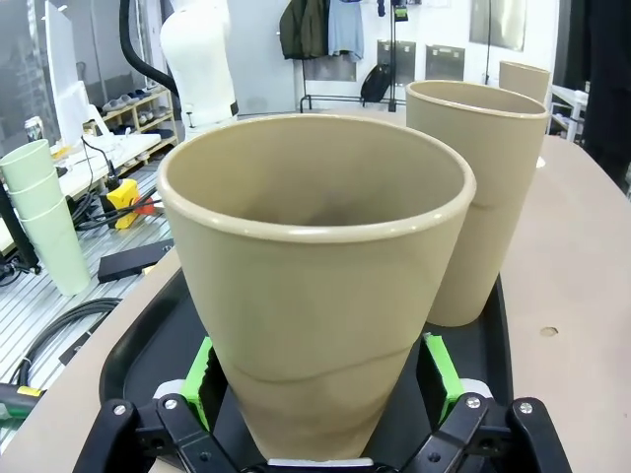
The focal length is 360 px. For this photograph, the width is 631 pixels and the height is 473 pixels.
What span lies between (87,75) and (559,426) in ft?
12.247

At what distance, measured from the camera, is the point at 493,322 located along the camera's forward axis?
0.234m

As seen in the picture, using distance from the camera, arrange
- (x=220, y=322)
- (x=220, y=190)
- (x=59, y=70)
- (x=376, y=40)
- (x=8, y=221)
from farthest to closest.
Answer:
(x=376, y=40) > (x=59, y=70) > (x=8, y=221) > (x=220, y=190) > (x=220, y=322)

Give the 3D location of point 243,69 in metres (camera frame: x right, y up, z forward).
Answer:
(-0.881, 2.097, 3.762)

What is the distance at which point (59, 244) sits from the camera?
0.446 m

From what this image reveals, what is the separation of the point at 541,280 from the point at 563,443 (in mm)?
162

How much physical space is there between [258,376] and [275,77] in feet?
13.796

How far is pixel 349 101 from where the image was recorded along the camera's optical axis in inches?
150.17

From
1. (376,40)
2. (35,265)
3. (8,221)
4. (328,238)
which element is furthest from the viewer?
(376,40)

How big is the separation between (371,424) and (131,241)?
24.67 inches

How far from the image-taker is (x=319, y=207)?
0.407 ft

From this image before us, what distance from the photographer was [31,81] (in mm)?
1977

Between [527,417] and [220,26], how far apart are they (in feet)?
2.171

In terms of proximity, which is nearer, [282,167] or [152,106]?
[282,167]

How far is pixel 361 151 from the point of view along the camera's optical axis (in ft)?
0.361

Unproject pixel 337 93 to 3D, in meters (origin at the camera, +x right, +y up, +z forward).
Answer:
(0.217, 1.763, 3.788)

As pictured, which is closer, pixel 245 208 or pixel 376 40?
pixel 245 208

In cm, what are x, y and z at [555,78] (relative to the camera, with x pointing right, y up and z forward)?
(260.2, 187.5, 299.9)

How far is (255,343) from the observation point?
8.7 centimetres

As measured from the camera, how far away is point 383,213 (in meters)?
0.115

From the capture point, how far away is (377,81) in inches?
135.66

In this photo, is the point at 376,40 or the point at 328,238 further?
the point at 376,40
